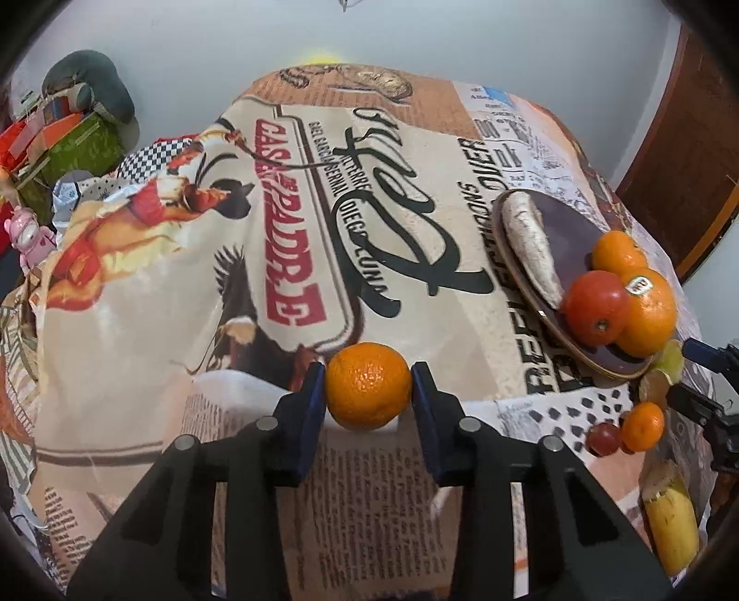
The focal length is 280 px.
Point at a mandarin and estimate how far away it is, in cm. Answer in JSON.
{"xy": [368, 387], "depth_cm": 10.3}
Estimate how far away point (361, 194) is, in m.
0.206
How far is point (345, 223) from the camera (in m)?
0.189
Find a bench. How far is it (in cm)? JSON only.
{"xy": [379, 509], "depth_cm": 10.0}
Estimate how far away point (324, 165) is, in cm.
24.0
